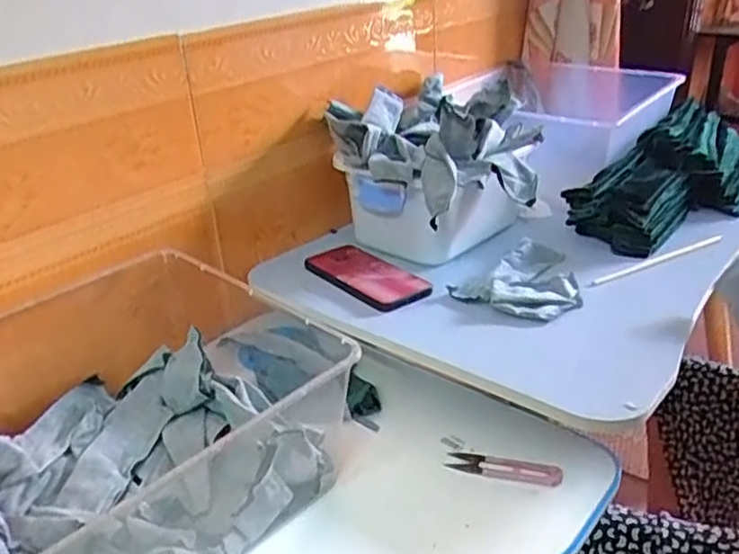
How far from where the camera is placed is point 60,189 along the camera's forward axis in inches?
26.75

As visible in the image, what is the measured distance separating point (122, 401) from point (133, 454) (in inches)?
3.51

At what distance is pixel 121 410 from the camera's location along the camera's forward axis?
69.1cm

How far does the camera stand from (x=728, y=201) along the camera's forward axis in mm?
1054

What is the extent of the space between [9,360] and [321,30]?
1.847ft

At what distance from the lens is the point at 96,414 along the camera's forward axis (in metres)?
0.671

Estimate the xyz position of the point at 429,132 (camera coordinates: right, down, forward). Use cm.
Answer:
(7.7, -18.6, 87.8)

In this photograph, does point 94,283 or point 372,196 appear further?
point 372,196

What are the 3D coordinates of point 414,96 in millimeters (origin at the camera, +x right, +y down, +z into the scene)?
(73, -291, 1097)

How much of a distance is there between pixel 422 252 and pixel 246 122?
0.272m

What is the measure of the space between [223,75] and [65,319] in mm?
333

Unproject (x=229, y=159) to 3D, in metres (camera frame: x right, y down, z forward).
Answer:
(-0.171, -0.144, 0.833)

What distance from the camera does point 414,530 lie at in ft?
1.866

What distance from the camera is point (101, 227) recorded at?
0.722 m

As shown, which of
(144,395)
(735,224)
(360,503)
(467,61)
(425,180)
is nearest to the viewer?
(360,503)

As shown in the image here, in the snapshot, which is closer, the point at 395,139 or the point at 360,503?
the point at 360,503

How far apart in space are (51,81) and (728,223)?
93.3cm

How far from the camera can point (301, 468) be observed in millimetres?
557

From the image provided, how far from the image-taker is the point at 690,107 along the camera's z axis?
133.6 cm

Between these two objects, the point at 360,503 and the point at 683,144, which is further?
the point at 683,144

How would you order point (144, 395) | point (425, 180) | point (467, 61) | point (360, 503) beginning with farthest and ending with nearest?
point (467, 61)
point (425, 180)
point (144, 395)
point (360, 503)

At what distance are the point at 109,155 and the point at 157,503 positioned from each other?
14.07 inches

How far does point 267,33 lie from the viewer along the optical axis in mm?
848
